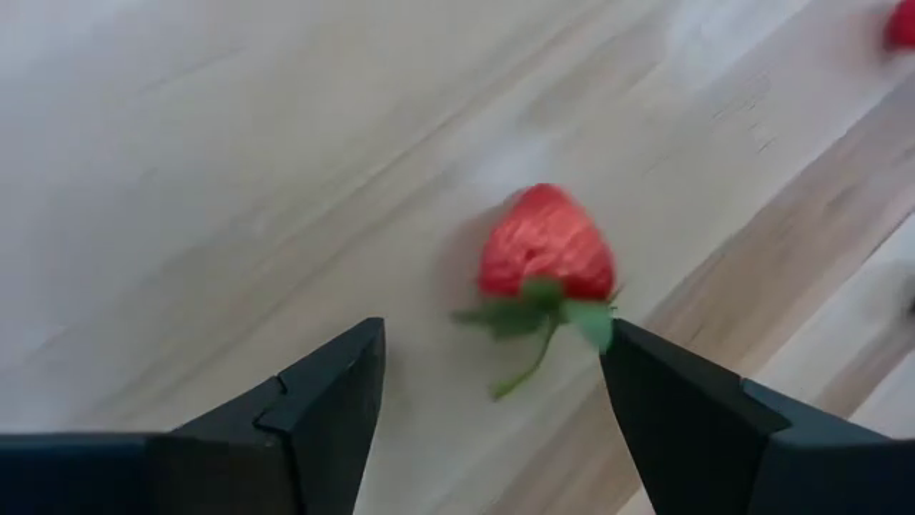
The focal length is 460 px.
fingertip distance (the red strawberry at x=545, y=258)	2.5 centimeters
